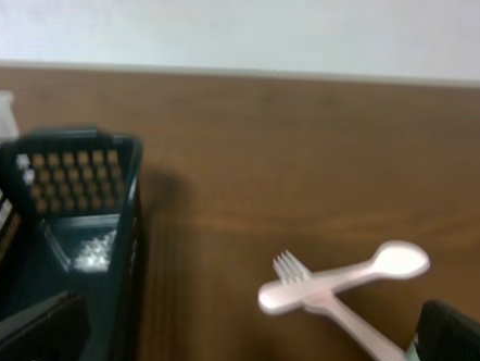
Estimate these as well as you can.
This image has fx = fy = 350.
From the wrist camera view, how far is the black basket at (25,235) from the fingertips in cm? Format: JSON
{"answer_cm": 29.8}
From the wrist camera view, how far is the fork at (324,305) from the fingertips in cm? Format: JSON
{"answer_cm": 19.8}
